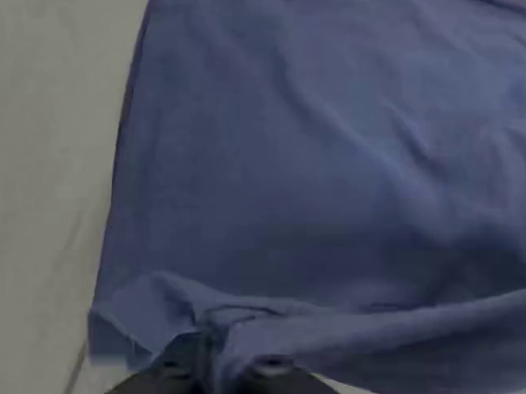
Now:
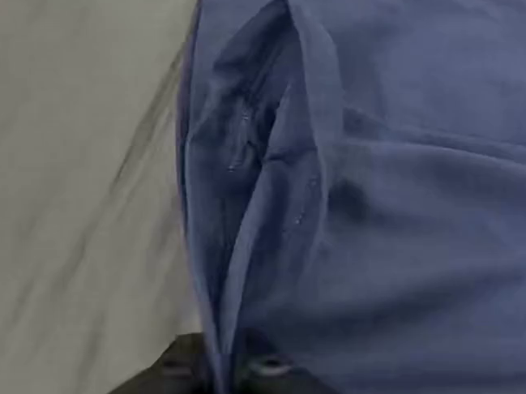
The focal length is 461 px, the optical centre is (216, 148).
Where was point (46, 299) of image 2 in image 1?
[46, 185]
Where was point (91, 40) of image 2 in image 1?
[75, 25]
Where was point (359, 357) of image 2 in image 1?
[254, 221]
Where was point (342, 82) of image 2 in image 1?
[248, 52]
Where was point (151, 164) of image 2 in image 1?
[116, 103]
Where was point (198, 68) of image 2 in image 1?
[148, 43]
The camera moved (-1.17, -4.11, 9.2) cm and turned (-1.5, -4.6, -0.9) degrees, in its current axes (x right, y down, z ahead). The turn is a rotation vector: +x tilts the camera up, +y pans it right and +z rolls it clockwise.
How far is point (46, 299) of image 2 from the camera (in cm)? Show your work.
In image 1: (46, 185)
Lens distortion: too large to triangulate
Depth by eye ≈ 15.1 cm
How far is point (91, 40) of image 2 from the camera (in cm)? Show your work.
In image 1: (75, 25)
Lens distortion: too large to triangulate
Depth by eye ≈ 20.5 cm
